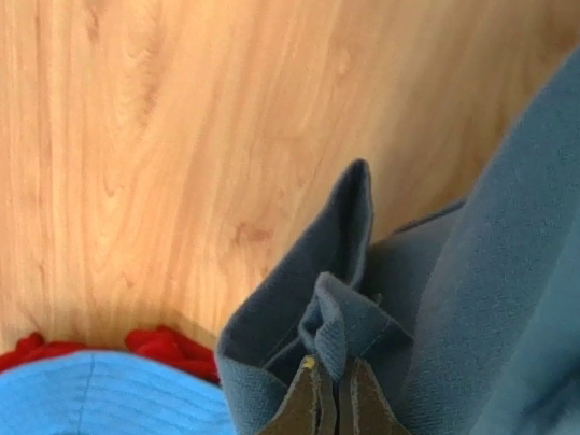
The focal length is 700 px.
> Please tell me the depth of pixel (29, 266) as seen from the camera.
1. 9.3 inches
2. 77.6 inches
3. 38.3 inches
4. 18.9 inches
4
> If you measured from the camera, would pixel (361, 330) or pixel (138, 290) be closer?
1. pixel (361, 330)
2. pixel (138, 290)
1
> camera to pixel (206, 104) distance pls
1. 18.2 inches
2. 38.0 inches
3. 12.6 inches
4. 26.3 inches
3
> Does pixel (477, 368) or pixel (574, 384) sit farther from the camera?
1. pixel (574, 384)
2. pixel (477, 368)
1
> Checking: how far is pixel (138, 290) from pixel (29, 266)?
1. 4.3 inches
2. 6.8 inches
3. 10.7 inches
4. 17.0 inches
1
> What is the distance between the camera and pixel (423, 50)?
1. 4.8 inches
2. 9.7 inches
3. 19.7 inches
2
